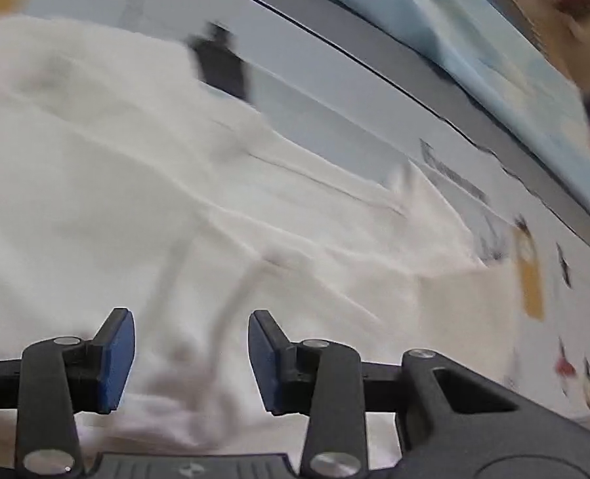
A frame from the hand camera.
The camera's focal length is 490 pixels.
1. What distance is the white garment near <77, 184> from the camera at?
22.4 centimeters
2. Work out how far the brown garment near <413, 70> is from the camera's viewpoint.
not in this picture
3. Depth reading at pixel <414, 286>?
37.6 centimeters
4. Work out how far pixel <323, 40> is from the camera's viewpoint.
42.8 centimeters
